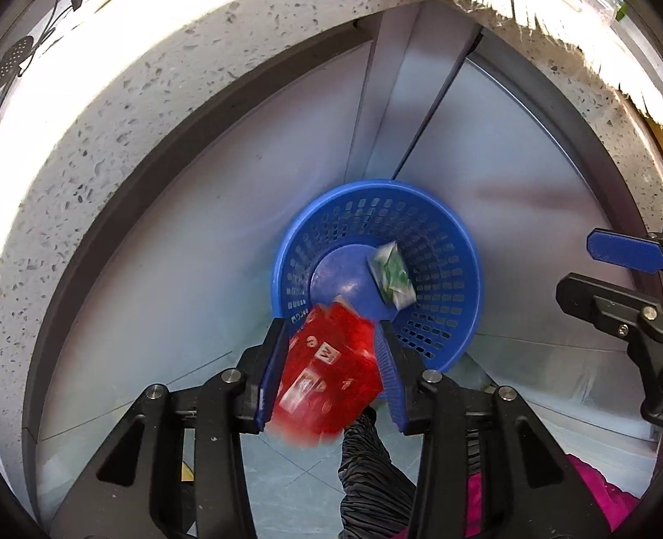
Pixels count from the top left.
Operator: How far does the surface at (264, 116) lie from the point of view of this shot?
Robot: Depth: 4.6 inches.
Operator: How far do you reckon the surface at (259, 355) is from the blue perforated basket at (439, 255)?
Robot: It's about 12.2 inches.
